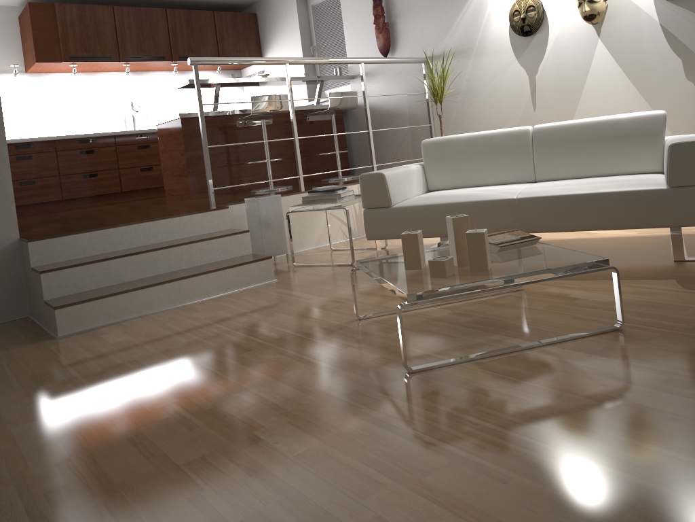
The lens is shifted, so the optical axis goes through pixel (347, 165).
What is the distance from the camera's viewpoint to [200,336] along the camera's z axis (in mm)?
2570

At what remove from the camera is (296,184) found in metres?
5.94

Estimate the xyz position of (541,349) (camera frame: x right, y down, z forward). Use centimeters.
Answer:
(63, 60, 194)

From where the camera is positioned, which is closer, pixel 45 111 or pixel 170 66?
pixel 45 111

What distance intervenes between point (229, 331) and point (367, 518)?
60.6 inches

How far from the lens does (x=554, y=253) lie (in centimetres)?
220

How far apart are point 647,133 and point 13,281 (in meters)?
3.68

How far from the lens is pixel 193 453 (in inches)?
59.7

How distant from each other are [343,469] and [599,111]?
11.8 feet

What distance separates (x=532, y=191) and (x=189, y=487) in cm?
229

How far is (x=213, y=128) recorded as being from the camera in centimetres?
557

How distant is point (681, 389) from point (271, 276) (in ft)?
7.91

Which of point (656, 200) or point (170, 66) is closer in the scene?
point (656, 200)

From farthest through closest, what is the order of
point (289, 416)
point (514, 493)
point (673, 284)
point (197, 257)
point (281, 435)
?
point (197, 257) → point (673, 284) → point (289, 416) → point (281, 435) → point (514, 493)

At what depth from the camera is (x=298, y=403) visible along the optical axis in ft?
5.74

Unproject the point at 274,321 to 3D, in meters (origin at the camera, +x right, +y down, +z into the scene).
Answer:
(-0.33, 0.70, 2.66)

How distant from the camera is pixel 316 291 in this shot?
10.3 ft

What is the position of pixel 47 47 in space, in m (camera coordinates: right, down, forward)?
(-3.18, -1.26, 6.32)

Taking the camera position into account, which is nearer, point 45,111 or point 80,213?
point 80,213

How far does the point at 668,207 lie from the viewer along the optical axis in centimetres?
274

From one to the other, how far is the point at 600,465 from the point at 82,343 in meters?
2.26

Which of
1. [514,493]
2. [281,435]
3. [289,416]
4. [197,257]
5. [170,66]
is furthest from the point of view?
[170,66]

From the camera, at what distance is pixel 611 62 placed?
4142 mm
